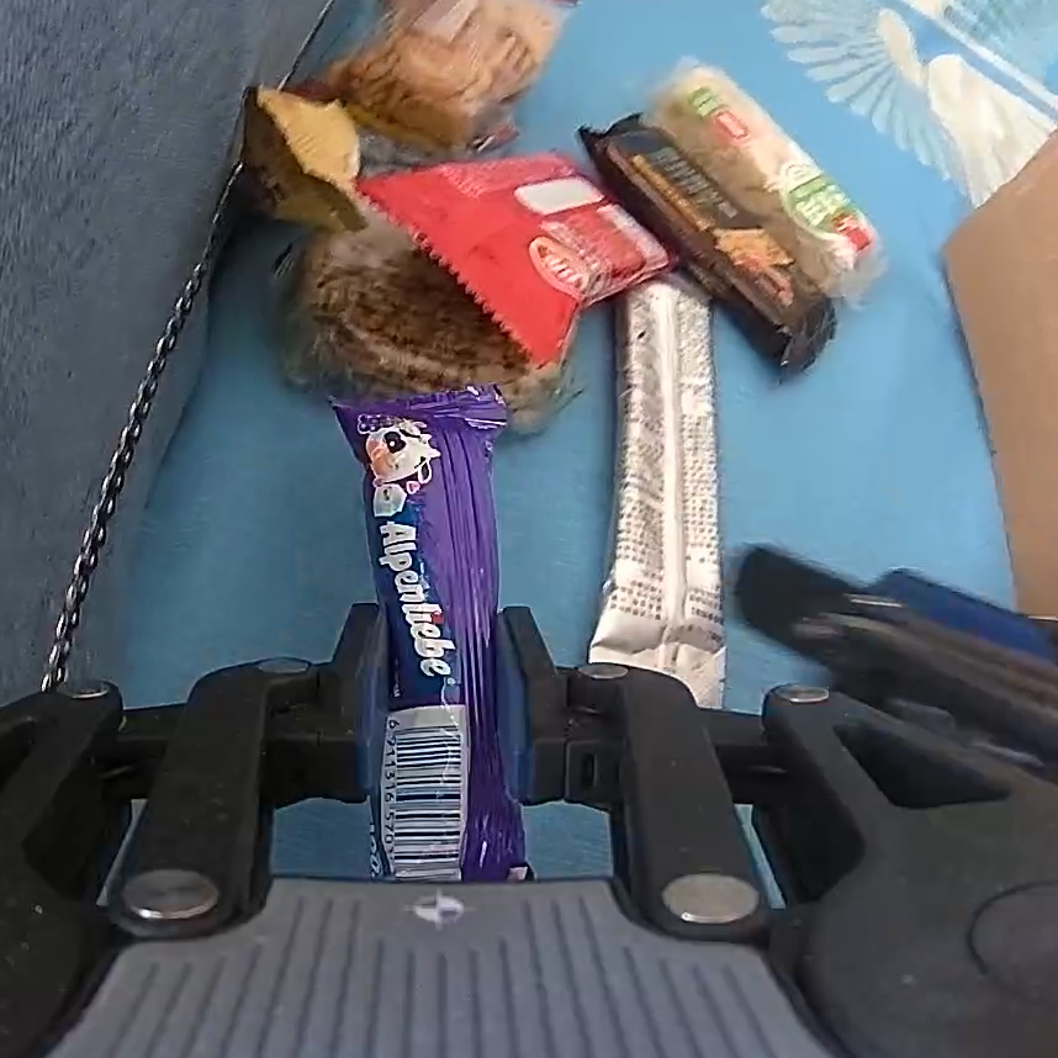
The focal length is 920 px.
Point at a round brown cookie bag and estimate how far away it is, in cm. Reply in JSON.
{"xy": [386, 321], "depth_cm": 23.3}
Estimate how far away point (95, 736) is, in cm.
8.4
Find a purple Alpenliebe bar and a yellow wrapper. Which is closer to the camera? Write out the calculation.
Purple Alpenliebe bar: pixel (429, 555), depth ≈ 14.6 cm
Yellow wrapper: pixel (300, 154), depth ≈ 18.8 cm
Depths: 14.6 < 18.8
Closer: purple Alpenliebe bar
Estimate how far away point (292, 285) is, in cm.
23.5
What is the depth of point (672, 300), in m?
0.30
